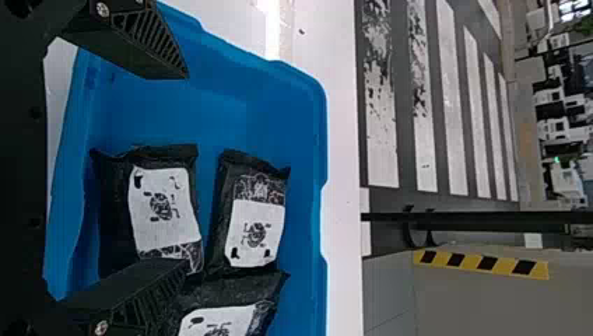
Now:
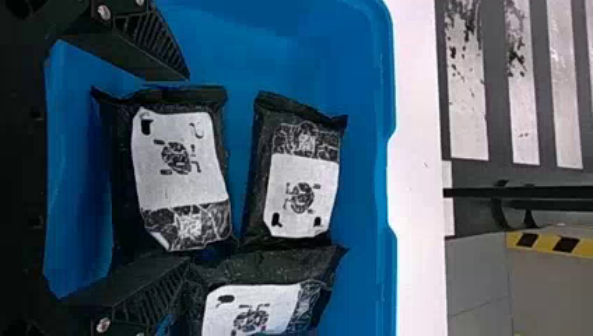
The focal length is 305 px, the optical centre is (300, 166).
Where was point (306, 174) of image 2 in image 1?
[260, 216]
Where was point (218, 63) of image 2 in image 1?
[188, 121]
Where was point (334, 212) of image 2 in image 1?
[280, 244]
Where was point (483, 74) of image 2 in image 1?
[394, 114]
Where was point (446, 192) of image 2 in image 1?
[364, 217]
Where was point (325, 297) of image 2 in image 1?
[271, 315]
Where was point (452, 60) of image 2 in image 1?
[370, 100]
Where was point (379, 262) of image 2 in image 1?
[314, 284]
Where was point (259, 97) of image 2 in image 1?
[224, 153]
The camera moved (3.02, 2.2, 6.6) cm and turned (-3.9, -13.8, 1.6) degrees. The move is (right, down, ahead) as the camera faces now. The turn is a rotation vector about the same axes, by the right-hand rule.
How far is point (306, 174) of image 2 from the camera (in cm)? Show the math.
In image 1: (260, 216)
Lens distortion: small
Without the rotation = (260, 216) rotated by (3.9, 13.8, -1.6) degrees = (335, 195)
Shift in x = 335 − 306 = 29 px
Pixels from centre = 335 − 300 = 35 px
Depth = (focal length × move right − pixels from centre × move ahead) ÷ shift = (305 × 3.02 − 35 × 6.6) ÷ 29 = (921.1 − 231) ÷ 29 = 690.1 ÷ 29 = 23.8 cm
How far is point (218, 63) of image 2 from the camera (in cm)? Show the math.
In image 1: (188, 121)
Lens distortion: small
Without the rotation = (188, 121) rotated by (3.9, 13.8, -1.6) degrees = (264, 105)
Shift in x = 264 − 218 = 46 px
Pixels from centre = 264 − 300 = -36 px
Depth = (focal length × move right − pixels from centre × move ahead) ÷ shift = (305 × 3.02 − (-36) × 6.6) ÷ 46 = (921.1 − (-237.6)) ÷ 46 = 1158.7 ÷ 46 = 25.2 cm
